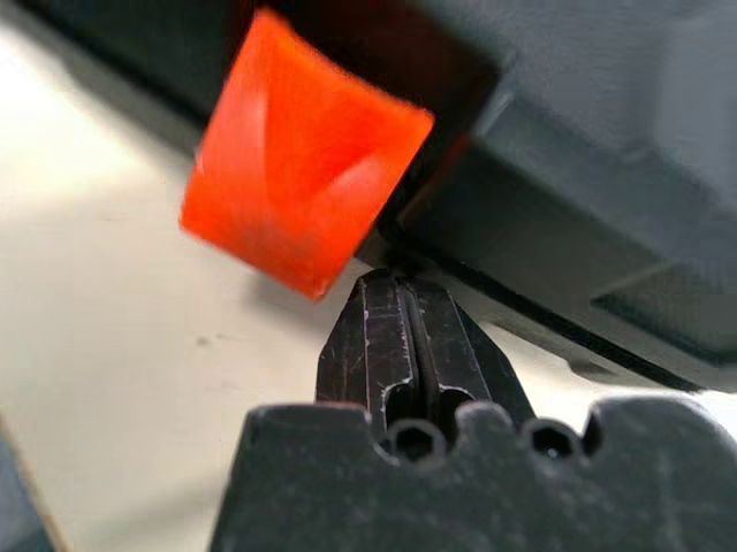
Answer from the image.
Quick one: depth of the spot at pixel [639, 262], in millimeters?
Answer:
69 millimeters
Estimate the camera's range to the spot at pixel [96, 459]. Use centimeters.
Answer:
9.3 centimeters
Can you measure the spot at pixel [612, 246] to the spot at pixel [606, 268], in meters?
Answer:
0.006 meters
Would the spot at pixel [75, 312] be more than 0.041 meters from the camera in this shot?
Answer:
Yep
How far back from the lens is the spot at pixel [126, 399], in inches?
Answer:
3.8 inches
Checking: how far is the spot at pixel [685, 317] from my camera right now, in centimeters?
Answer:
7.9 centimeters
